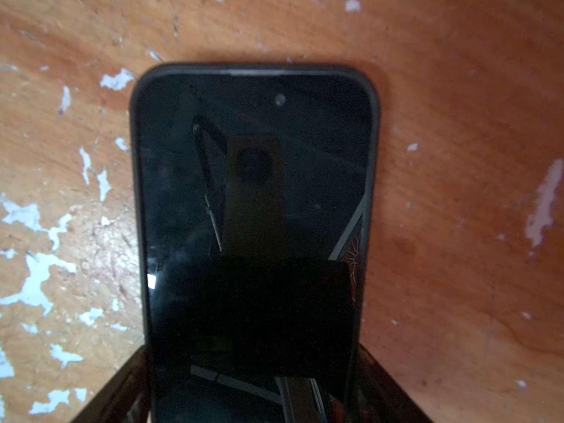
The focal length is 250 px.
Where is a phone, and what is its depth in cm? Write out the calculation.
Pixel: (257, 380)
Opposite edges: (140, 253), (366, 253)
Size in the image = 366 - 140 = 226 px
Real size ~ 8.0 cm
Depth = focal length * real size / size in the image = 250 * 8.0 / 226 = 8.8 cm
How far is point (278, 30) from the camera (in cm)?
8.1
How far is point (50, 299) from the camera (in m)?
0.102
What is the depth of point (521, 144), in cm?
8.3
